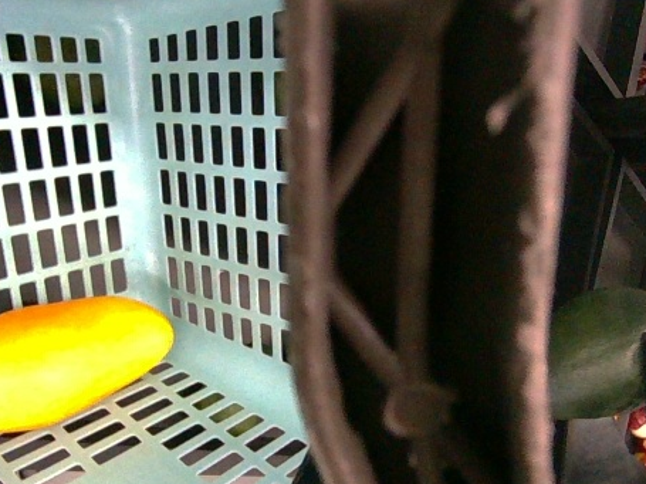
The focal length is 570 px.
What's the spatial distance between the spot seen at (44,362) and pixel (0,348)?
0.8 inches
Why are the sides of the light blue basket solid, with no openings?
The sides of the light blue basket aren't solid; they have rows of rectangular openings.
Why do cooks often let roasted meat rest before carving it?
Resting lets the meat hold on to more of its juices when it is cut.
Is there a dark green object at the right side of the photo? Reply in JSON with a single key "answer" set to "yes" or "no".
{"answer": "yes"}
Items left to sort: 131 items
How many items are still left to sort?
There are 131 items left to sort.
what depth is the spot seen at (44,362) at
10.5 inches
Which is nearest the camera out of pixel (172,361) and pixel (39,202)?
pixel (39,202)
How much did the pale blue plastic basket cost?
The photo doesn't show what the basket cost, so I can't tell.
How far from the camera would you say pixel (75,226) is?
12.2 inches
